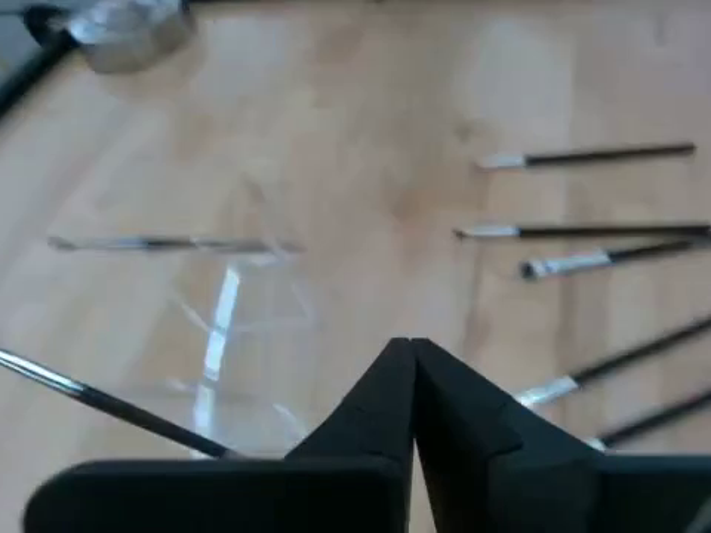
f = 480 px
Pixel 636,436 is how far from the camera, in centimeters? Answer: 21.8 cm
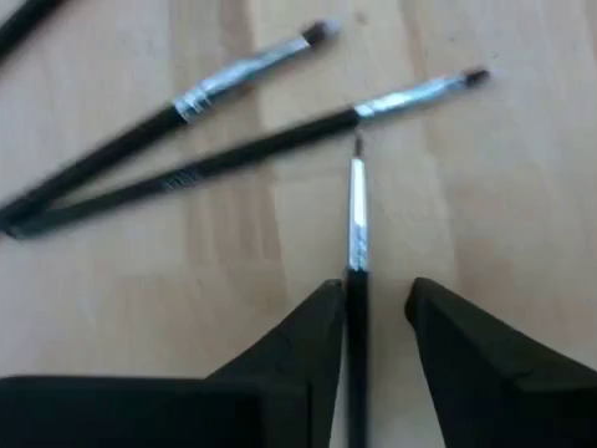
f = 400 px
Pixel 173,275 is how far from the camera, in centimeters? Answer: 9.8 cm
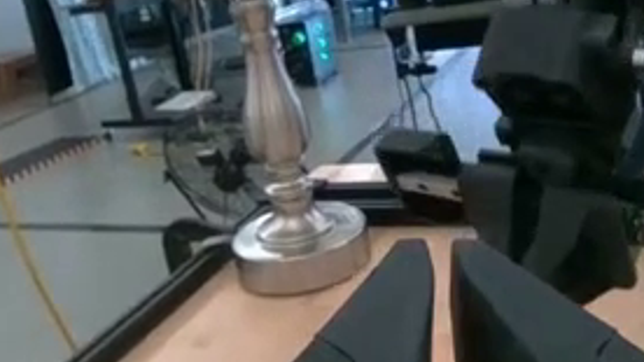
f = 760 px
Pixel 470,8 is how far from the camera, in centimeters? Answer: 114.0 cm
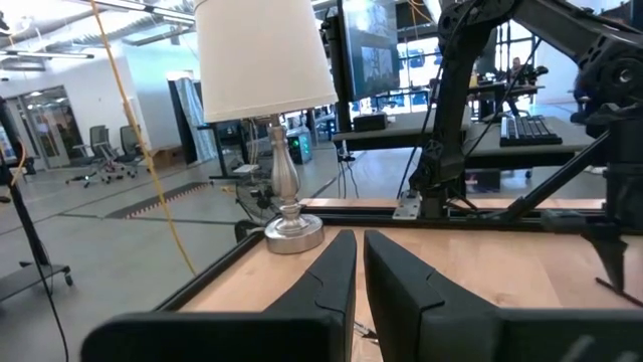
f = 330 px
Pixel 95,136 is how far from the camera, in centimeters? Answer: 615.3 cm
